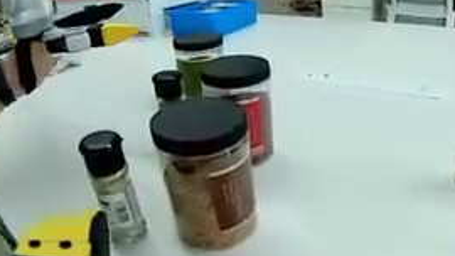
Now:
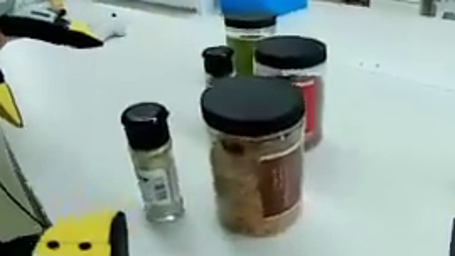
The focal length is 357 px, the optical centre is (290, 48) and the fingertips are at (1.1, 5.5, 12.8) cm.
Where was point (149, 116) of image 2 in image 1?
[104, 143]
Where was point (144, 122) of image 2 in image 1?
[100, 149]
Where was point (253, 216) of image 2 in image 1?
[211, 230]
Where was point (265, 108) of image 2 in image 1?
[210, 128]
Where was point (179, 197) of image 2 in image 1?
[141, 218]
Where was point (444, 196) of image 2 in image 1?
[400, 196]
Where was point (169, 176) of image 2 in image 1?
[128, 198]
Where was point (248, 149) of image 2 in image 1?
[198, 167]
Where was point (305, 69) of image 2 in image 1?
[251, 87]
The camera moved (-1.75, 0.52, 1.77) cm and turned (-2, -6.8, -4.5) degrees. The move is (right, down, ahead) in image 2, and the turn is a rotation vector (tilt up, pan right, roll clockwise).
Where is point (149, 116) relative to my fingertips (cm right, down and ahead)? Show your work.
Same point in image 1: (104, 143)
Lens distortion: too large to triangulate
Depth by eye ≈ 26.8 cm
Right of the camera ≈ -11.4 cm
Down from the camera ≈ 5.5 cm
From the fingertips = (right, down, depth) − fingertips = (-11.4, 5.5, 26.8) − (1.1, 5.5, 12.8) = (-12.5, 0.0, 14.0) cm
Between the fingers? no
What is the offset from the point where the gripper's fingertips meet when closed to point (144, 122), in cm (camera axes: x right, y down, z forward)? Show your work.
Same point in image 1: (100, 149)
Lens distortion: too large to triangulate
Depth by eye ≈ 26.1 cm
Right of the camera ≈ -11.6 cm
Down from the camera ≈ 5.8 cm
From the fingertips = (right, down, depth) − fingertips = (-11.6, 5.8, 26.1) − (1.1, 5.5, 12.8) = (-12.7, 0.3, 13.3) cm
Between the fingers? no
